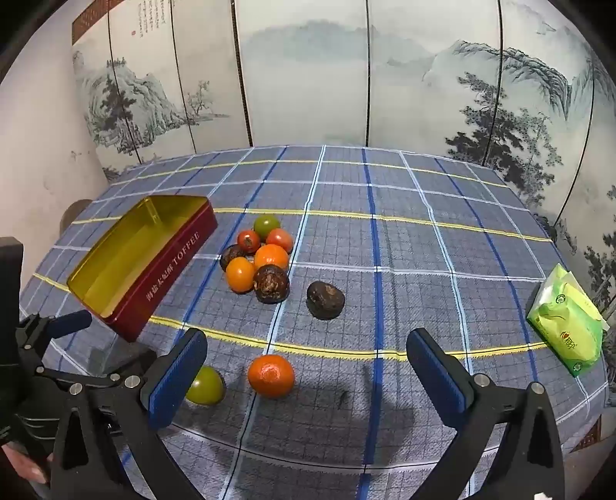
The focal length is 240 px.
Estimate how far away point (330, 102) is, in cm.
76.2
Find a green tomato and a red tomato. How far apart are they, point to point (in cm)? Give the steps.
Green tomato: at (266, 223), depth ≈ 30.6 cm
Red tomato: at (249, 240), depth ≈ 29.1 cm
Offset across the image ≈ 3.0 cm
Depth offset = 30.6 - 29.1 = 1.5 cm
Straight-line distance = sqrt(offset across the image^2 + depth offset^2) = sqrt(3.0^2 + 1.5^2) = 3.4 cm
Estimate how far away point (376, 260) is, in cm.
28.9
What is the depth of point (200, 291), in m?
0.269
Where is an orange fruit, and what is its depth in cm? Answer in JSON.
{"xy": [270, 372], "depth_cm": 17.3}
